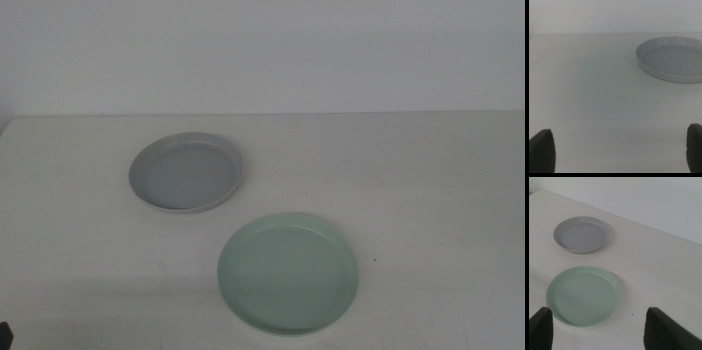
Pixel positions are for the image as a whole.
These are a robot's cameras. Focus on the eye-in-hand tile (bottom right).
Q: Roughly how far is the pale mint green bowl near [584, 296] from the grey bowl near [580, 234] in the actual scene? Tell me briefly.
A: Estimated: 255 mm.
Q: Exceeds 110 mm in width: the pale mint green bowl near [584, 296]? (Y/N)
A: Y
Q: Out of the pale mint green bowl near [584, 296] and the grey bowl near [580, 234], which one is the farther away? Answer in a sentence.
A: The more distant is the grey bowl.
